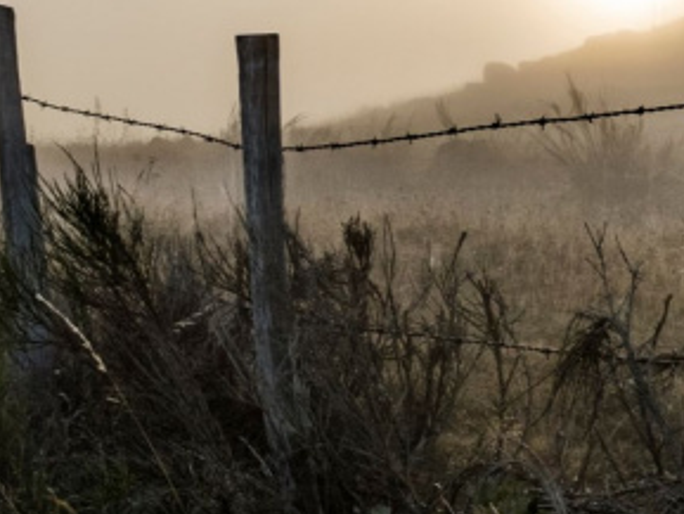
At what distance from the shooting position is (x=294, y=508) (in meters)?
4.17

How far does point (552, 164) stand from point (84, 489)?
59.7 feet

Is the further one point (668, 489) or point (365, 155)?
point (365, 155)

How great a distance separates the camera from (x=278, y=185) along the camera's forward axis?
4.80 metres

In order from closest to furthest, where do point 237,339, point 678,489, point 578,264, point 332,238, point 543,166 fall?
point 678,489
point 237,339
point 578,264
point 332,238
point 543,166

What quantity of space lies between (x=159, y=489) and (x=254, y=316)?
0.71m

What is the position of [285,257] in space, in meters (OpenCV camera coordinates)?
(-0.19, 0.00, 4.85)

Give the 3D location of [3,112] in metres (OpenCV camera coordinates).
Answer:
(-1.41, -0.60, 6.10)

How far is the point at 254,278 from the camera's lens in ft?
15.5

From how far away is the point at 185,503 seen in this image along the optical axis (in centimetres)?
427

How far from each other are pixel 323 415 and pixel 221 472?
0.35 metres

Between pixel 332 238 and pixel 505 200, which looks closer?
pixel 332 238

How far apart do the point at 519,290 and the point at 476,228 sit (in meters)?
3.10

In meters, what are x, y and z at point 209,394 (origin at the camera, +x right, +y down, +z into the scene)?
(-0.48, 0.50, 5.32)

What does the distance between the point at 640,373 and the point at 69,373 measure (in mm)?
3033

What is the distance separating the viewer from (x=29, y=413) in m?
5.44

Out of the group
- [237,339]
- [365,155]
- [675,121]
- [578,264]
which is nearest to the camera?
[237,339]

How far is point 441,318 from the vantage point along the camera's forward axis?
446 cm

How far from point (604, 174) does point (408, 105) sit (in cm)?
2486

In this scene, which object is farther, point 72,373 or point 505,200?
point 505,200

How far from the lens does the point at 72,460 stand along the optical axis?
16.0ft

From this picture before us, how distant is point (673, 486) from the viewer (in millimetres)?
3019

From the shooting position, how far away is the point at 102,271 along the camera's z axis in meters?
4.63
